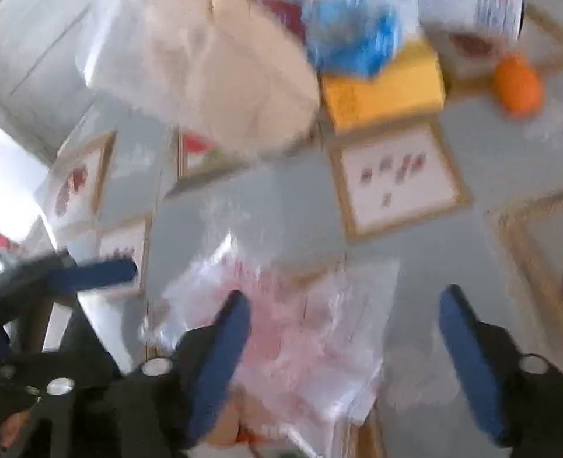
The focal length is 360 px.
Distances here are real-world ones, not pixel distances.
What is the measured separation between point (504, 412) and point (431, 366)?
0.082 m

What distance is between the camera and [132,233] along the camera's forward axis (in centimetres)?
26.4

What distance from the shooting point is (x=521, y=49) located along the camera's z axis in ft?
0.618

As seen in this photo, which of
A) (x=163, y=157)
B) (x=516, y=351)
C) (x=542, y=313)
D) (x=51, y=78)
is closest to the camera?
(x=516, y=351)

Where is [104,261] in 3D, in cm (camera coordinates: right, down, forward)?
(-10.8, 2.1, 19.9)

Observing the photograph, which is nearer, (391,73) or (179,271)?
(391,73)

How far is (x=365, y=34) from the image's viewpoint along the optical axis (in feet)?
0.543

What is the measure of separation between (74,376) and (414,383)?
5.63 inches

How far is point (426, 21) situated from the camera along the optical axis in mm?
194

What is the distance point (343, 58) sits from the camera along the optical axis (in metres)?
0.175

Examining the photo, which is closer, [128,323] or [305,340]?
[305,340]

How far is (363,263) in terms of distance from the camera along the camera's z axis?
176mm

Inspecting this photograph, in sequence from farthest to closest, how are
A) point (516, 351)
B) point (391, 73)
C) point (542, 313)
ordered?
point (391, 73), point (542, 313), point (516, 351)

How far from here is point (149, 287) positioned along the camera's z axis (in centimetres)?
23.3

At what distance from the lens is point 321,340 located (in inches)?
6.59

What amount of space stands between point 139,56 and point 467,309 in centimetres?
16.2

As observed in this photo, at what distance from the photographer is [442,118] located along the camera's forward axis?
7.60 inches

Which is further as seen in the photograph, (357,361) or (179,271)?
(179,271)

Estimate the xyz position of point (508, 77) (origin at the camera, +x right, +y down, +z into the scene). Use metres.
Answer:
(0.128, -0.087, 0.163)

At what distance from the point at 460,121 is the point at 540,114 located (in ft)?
0.169

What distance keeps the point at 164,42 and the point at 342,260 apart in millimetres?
137

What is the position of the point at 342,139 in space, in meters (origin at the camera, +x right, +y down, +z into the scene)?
(0.037, -0.056, 0.218)

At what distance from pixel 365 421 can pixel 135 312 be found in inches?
6.45
